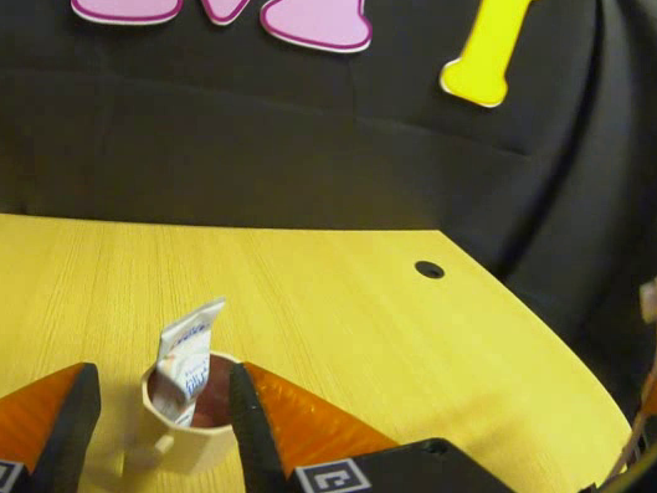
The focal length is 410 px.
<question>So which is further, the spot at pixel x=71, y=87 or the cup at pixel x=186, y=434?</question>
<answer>the spot at pixel x=71, y=87</answer>
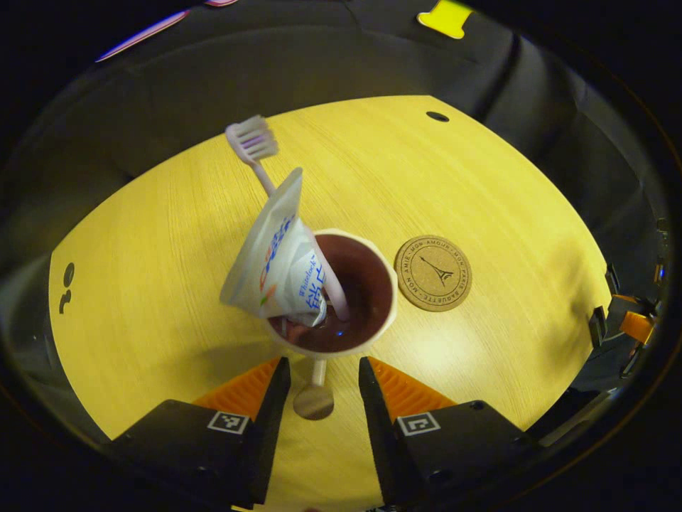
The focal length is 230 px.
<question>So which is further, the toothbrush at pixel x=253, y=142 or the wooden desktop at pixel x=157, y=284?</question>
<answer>the wooden desktop</answer>
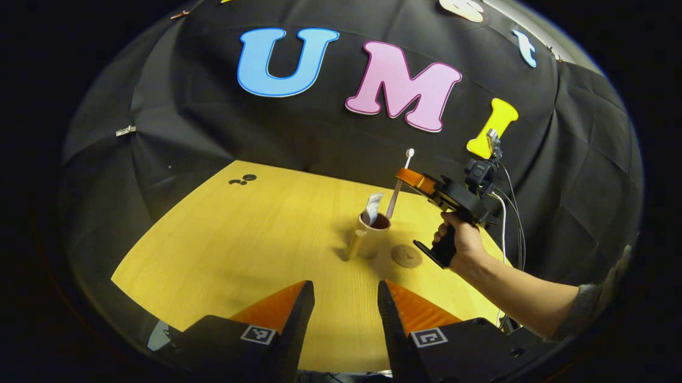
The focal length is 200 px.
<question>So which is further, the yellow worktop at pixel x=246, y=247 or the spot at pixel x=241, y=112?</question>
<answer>the spot at pixel x=241, y=112</answer>
